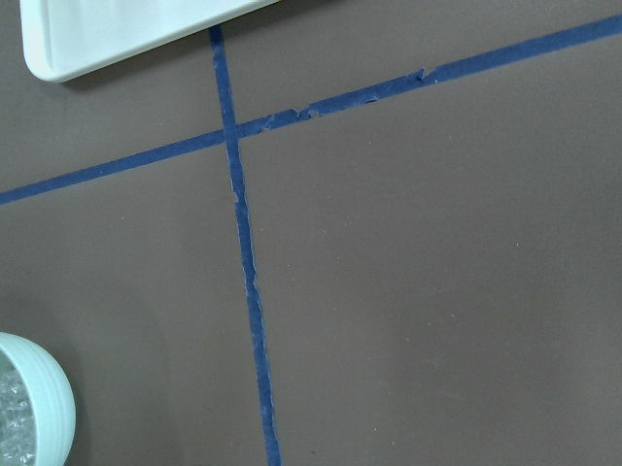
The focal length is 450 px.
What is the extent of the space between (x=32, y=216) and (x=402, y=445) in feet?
1.100

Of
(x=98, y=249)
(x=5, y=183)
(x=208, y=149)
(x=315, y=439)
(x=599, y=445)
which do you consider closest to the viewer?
(x=599, y=445)

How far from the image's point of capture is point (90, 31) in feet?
1.168

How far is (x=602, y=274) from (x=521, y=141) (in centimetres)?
8.2

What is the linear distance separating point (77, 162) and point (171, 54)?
4.56 inches

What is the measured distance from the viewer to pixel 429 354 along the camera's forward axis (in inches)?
10.30

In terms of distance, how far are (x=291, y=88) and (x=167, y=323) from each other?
0.611 ft

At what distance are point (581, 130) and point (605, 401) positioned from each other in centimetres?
14.3

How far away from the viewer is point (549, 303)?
9.53 inches

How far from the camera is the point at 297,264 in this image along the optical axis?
291 millimetres

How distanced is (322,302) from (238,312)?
0.060m

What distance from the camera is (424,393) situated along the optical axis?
261 millimetres

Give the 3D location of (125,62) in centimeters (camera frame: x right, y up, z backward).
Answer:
(-14.3, 13.0, -34.5)

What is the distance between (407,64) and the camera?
0.273 m

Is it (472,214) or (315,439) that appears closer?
(472,214)

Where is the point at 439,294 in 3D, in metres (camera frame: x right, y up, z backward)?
(0.074, -0.037, -0.261)

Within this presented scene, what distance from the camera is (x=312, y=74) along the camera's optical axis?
293 mm

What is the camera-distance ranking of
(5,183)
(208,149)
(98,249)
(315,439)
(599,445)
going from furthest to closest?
(5,183) > (98,249) > (208,149) > (315,439) > (599,445)

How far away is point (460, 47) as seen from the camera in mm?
263

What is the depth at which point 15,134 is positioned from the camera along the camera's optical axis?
1.257 ft

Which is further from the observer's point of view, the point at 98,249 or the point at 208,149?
the point at 98,249

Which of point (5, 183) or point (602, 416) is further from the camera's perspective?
point (5, 183)

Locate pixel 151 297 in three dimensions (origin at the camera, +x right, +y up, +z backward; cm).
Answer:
(-11.8, -4.8, -32.9)
